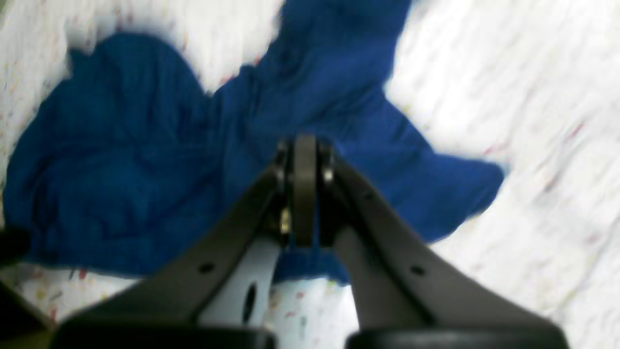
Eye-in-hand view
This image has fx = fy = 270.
**Find the depth of the spot at 42,127. Use centimeters.**
31.7 centimeters.

**Estimate how far from the lens the spot at 41,235 is. Use centimeters.**
30.5 centimeters.

**Check if the table @ 533,96 is closer to camera than the spot at 38,232.**
Yes.

**The spot at 40,271 closer than the spot at 523,245?**
No.

